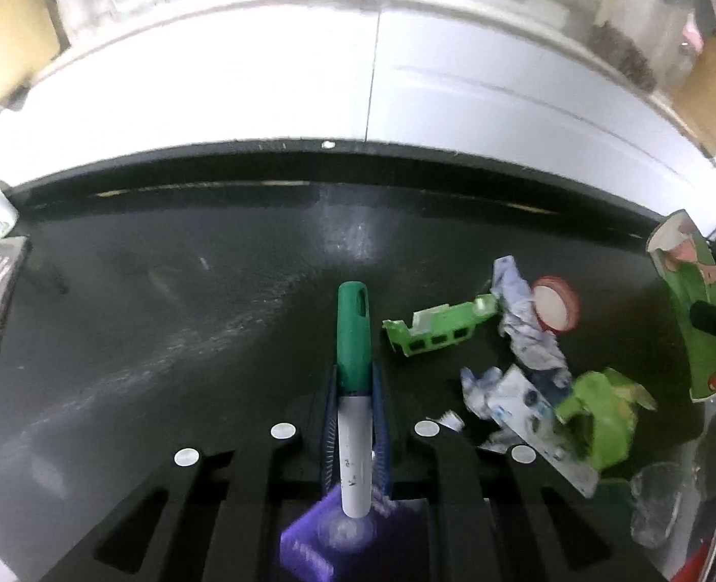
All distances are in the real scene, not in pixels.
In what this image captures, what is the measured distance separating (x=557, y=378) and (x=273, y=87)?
296 mm

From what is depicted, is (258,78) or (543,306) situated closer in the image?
(258,78)

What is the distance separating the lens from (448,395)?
7.90 inches

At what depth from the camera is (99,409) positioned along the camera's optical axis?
0.557 ft

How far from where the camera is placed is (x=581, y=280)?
254mm

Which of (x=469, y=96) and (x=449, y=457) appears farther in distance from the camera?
(x=469, y=96)

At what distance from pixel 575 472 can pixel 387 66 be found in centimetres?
30.5

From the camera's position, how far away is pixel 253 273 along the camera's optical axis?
23.1 centimetres

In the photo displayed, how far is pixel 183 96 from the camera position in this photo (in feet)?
0.64

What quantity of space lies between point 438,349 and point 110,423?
25.7 cm

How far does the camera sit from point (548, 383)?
17.5cm

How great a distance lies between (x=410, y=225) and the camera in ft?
0.86

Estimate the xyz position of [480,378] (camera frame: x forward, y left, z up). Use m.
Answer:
(0.192, -0.082, -0.058)

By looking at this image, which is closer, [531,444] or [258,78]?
[531,444]

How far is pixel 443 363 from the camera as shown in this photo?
0.692 ft

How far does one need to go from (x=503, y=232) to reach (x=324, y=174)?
6.85 inches

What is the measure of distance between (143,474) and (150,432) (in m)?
0.04

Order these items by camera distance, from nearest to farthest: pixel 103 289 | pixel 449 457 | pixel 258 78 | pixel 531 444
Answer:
pixel 449 457 < pixel 531 444 < pixel 258 78 < pixel 103 289

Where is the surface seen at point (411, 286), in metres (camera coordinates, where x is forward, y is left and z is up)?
(0.236, -0.041, 0.004)

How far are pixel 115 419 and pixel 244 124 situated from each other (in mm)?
264

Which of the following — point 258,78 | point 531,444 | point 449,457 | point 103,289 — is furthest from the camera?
point 103,289

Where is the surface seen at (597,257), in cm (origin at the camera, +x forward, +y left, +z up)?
(27.0, -26.4, 3.7)

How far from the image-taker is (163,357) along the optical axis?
0.20 meters
